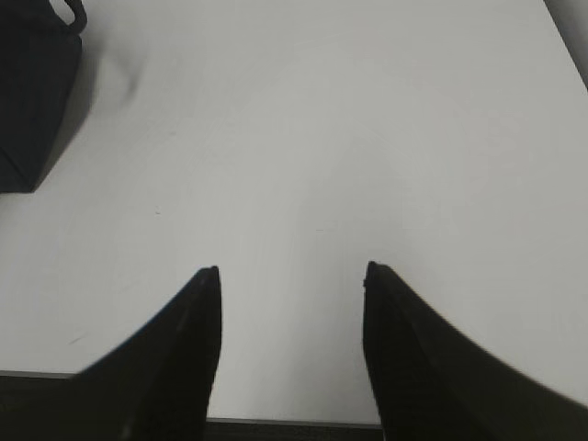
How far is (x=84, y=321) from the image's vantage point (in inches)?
14.12

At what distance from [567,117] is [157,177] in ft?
1.408

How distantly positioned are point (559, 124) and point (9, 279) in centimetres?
54.3

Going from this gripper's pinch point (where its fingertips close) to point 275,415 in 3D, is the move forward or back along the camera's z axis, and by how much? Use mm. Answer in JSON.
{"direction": "forward", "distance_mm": 199}

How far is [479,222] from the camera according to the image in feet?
1.340

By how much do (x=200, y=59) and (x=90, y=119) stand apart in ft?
0.472

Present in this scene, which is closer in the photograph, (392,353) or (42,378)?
(392,353)

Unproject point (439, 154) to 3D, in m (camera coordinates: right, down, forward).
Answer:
(0.144, -0.049, 0.453)

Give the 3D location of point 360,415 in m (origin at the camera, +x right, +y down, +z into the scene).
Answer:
(0.045, 0.150, 0.320)

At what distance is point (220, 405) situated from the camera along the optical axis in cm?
32.4

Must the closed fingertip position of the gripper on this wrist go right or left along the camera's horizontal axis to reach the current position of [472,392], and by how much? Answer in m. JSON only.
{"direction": "right", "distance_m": 0.027}

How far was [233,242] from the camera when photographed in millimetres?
399

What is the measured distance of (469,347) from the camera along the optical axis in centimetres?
8.0

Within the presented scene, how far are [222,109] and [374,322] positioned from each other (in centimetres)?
41.5

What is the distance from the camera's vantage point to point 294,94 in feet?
1.652

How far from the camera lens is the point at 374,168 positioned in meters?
0.444

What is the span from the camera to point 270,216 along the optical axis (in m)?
0.414

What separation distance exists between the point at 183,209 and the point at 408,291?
0.344 m

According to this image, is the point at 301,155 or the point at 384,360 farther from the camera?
the point at 301,155

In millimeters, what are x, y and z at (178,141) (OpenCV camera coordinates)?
(-121, -64, 464)

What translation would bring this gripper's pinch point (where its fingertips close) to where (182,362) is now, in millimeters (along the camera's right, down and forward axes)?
(-20, 4, -38)

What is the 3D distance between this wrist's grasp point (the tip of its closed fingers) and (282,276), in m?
0.262

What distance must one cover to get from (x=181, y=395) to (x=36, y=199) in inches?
16.05

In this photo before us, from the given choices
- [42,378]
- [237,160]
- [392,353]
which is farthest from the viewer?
[237,160]

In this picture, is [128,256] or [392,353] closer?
[392,353]

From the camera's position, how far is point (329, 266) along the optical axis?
0.385 m

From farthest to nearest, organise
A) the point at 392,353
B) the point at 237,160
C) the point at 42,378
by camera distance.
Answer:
the point at 237,160, the point at 42,378, the point at 392,353
